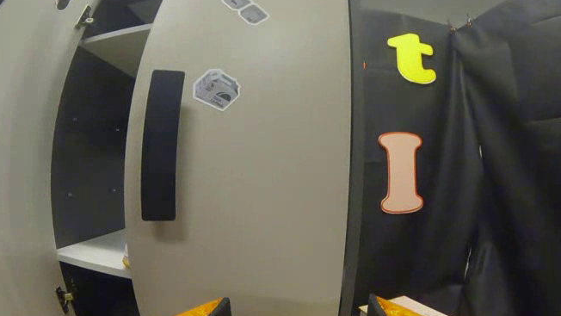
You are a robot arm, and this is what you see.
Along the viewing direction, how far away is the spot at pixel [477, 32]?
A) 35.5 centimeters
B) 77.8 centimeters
B
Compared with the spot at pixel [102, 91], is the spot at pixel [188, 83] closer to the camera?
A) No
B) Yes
B
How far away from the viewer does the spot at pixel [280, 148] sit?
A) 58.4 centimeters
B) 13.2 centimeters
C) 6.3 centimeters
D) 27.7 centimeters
D
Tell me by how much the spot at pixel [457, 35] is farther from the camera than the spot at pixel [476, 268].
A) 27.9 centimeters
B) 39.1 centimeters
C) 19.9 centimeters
C
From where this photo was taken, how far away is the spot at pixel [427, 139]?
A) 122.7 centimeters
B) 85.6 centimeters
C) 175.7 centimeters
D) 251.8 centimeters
B
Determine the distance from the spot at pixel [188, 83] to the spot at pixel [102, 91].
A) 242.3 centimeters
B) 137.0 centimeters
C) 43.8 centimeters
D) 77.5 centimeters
C
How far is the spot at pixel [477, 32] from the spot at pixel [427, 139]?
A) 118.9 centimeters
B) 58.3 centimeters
B
